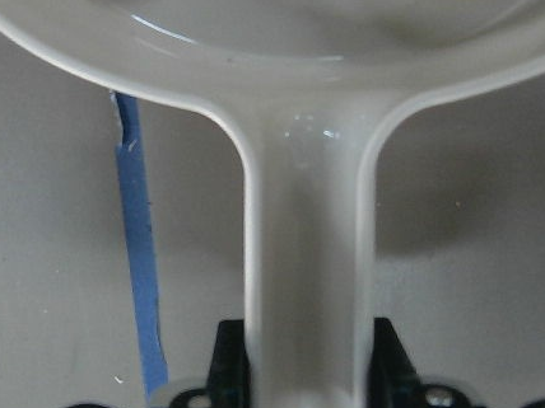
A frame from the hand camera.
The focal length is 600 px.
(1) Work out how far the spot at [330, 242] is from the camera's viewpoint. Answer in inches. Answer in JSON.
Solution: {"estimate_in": 5.8}
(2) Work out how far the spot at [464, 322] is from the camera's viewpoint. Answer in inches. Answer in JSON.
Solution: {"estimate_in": 8.6}
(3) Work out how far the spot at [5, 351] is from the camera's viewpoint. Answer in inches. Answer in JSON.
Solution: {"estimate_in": 9.0}
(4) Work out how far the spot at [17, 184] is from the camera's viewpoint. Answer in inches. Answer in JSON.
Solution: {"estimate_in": 8.5}
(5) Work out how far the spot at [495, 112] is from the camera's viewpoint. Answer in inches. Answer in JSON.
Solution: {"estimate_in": 8.0}
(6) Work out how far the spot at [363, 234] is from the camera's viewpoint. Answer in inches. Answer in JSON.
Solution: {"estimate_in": 5.7}
